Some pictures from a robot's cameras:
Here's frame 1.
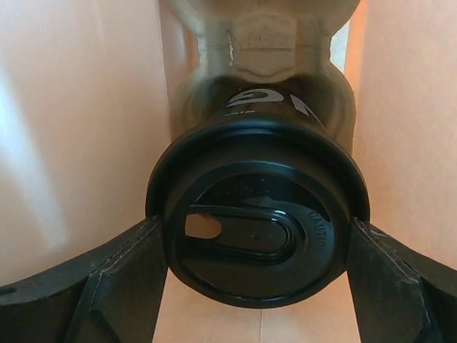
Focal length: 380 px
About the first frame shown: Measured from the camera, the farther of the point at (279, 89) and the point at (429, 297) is the point at (279, 89).
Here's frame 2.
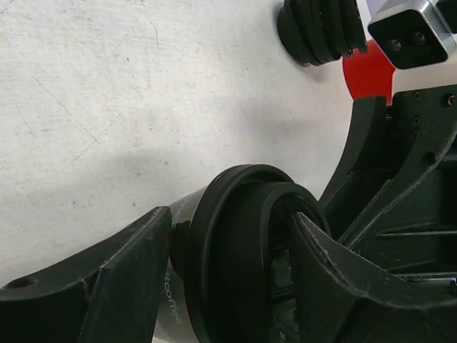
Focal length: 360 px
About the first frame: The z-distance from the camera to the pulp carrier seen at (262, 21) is 20 centimetres.
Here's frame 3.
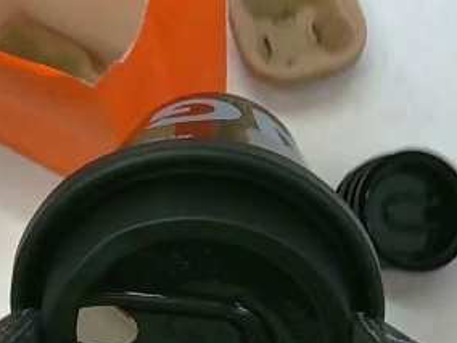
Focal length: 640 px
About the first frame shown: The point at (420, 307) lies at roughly 7 centimetres from the camera.
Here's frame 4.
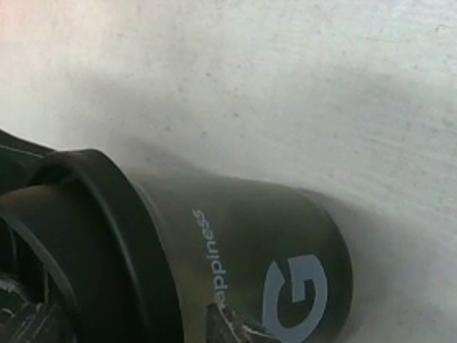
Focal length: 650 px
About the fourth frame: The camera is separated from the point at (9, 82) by 41 centimetres.
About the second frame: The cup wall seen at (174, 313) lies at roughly 13 centimetres from the camera.
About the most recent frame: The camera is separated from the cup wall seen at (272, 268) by 19 centimetres.
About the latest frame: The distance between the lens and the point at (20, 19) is 39 centimetres.
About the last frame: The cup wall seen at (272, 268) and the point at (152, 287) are 4 centimetres apart.
